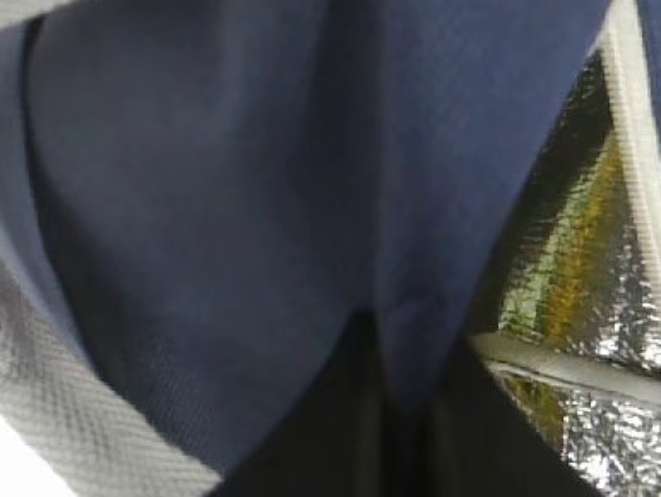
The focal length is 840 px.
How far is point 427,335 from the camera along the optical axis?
102 mm

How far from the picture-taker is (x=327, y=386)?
0.094 m

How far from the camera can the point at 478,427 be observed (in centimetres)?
8.6

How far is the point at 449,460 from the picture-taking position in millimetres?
81

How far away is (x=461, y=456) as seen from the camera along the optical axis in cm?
8.1

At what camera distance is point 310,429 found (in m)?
0.086

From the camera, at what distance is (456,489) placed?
75 mm
